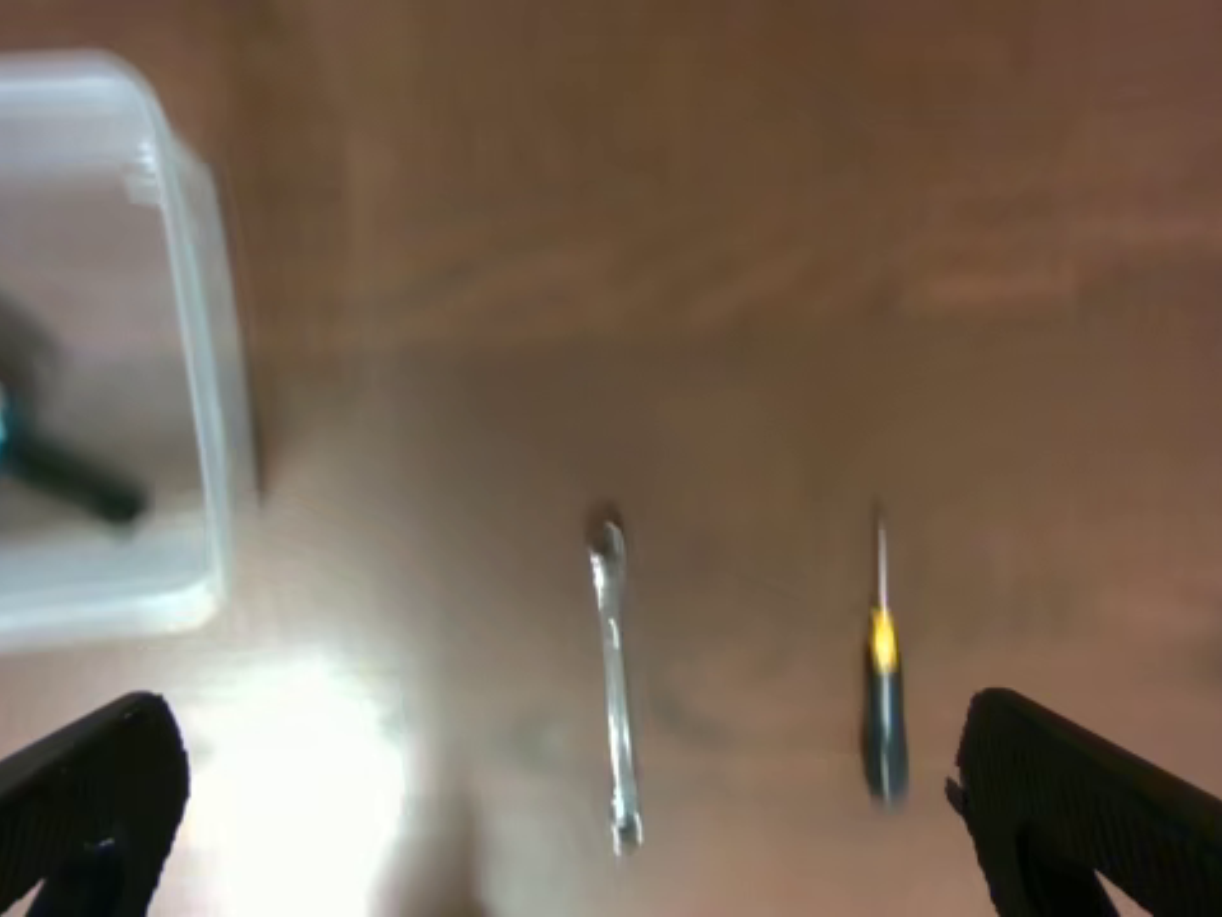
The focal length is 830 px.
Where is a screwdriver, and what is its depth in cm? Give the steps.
Location: (882, 658)
Endpoints: (885, 520), (885, 803)
Apparent size = 803 - 520 = 283 px
True size ≈ 14.6 cm
Depth = focal length * true size / apparent size = 830 * 14.6 / 283 = 42.8 cm
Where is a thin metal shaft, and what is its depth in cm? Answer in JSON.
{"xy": [609, 536], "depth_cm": 40.4}
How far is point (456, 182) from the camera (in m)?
0.373
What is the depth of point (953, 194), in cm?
39.8
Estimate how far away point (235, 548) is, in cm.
38.6
